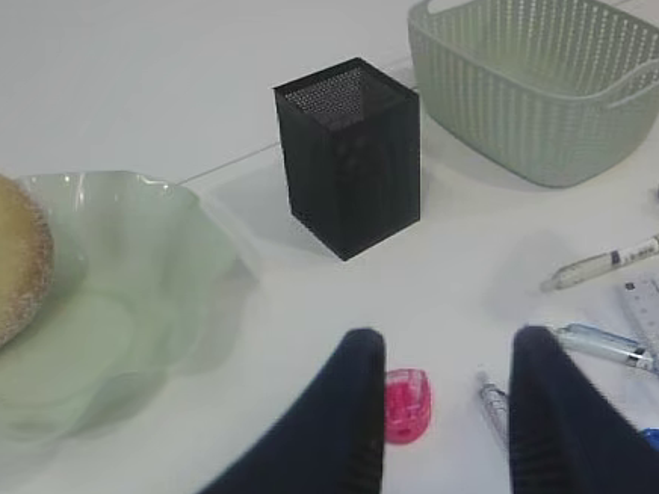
Input: If a person described the bread near [0, 239] as being to the left of the pink sharpener near [407, 384] here, did they make an error?
Output: No.
Input: Moving the bread near [0, 239] which way, left or right, would make it less off-centre in the picture?
Output: Right.
